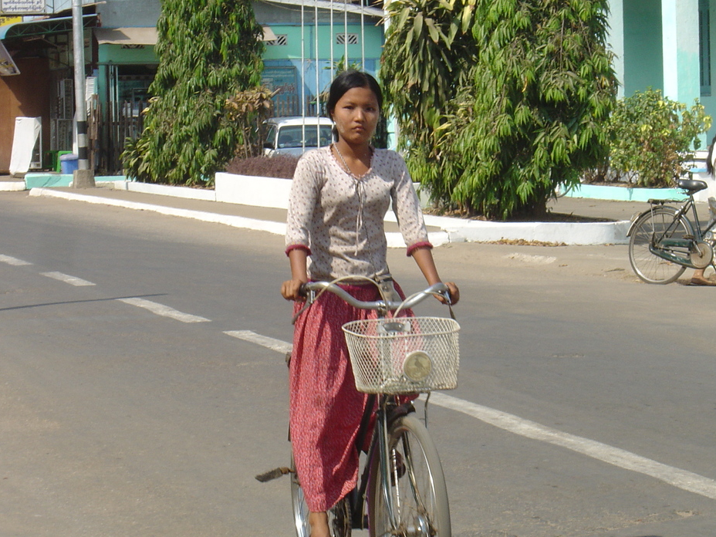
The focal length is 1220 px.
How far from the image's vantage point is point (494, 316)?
1034 cm

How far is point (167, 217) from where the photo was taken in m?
22.1

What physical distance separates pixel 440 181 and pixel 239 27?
10.8 meters

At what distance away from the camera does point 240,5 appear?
27.9 meters

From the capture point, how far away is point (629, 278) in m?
13.3

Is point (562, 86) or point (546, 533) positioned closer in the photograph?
point (546, 533)

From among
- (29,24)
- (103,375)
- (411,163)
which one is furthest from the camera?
(29,24)

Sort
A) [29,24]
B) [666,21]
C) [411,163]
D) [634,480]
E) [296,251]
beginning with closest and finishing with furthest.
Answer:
[296,251]
[634,480]
[411,163]
[666,21]
[29,24]

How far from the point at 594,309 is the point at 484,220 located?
7.24 metres

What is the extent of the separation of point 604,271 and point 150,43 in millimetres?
21436

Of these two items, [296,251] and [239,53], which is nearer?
[296,251]

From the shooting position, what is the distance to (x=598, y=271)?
13767 mm

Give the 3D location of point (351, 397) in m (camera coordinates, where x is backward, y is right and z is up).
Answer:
(-4.10, -0.02, -0.43)

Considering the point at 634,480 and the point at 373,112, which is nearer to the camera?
the point at 373,112

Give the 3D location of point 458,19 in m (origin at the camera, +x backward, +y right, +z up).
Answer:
(-18.20, 1.50, 3.71)

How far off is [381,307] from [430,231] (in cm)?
1347

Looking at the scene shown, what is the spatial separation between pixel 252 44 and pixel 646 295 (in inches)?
718

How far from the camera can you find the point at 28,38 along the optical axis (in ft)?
113

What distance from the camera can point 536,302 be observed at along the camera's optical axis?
11.2 meters

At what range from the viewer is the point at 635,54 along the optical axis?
2853cm

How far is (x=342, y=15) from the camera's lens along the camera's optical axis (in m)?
35.0

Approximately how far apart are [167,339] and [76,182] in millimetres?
21157

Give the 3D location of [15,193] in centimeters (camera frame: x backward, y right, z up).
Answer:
(-3013, -839, 184)
